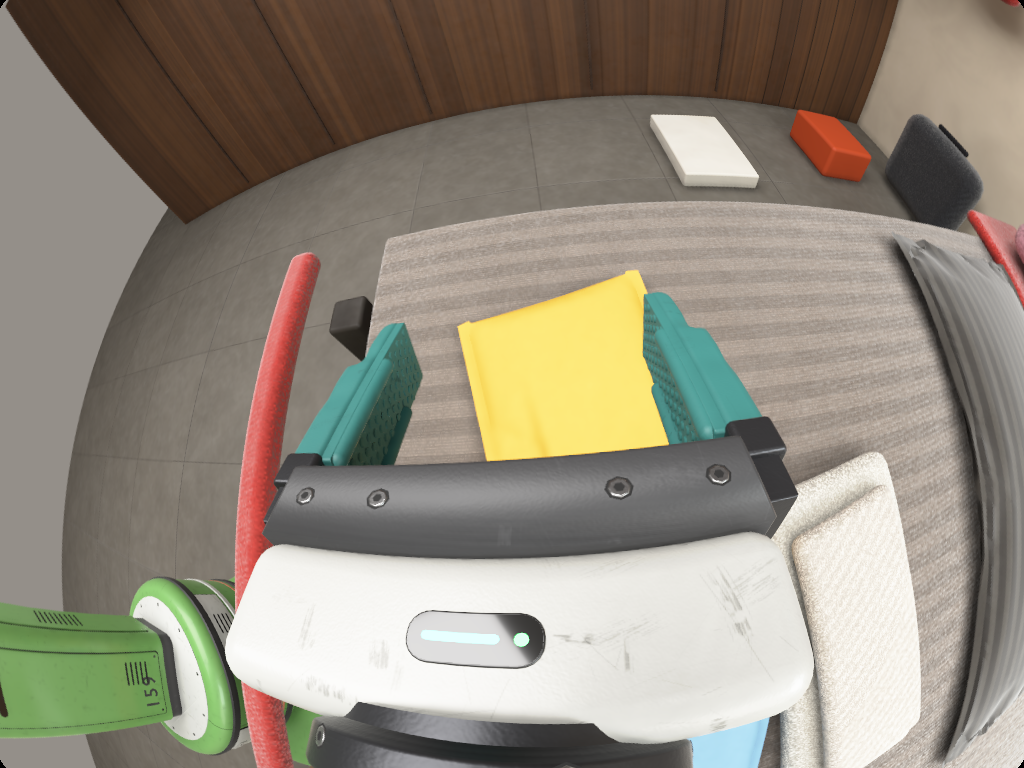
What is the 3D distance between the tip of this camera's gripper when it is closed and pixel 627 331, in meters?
0.32

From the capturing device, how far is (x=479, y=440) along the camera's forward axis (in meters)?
0.46

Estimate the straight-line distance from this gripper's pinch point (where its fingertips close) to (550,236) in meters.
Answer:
0.47

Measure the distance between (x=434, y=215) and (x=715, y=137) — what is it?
123.6 cm

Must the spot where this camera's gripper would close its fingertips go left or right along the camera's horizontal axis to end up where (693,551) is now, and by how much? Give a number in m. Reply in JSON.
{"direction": "right", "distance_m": 0.021}

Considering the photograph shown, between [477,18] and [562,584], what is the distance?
6.641 ft

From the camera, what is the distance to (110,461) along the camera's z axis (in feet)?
4.13

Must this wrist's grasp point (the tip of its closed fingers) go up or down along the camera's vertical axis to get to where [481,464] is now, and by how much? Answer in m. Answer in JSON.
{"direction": "down", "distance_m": 0.034}

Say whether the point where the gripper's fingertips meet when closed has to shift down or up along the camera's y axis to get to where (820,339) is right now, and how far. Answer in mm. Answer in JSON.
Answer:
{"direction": "up", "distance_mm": 45}

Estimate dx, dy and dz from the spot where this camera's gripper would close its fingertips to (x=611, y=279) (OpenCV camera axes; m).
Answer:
(0.127, -0.120, 0.332)

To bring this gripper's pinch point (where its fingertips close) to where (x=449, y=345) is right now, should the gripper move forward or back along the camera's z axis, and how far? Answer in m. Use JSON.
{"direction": "forward", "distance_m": 0.366}

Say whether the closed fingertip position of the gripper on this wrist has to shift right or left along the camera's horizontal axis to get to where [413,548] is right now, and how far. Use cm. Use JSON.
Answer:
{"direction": "left", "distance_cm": 2.1}

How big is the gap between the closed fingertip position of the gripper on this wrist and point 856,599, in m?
0.43

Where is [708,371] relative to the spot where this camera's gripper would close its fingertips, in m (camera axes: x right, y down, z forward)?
(0.047, 0.016, -0.059)

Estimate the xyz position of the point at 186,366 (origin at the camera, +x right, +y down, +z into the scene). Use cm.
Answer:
(-153.0, -8.2, 134.3)

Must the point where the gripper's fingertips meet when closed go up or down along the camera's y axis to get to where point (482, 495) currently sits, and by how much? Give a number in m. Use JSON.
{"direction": "down", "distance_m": 0.038}

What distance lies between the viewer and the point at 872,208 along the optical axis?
3.490 ft

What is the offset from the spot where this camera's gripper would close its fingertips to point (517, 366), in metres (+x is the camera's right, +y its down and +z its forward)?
(0.001, -0.002, 0.302)

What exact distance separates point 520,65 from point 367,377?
2023mm

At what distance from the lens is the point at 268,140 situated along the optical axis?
62.91 inches
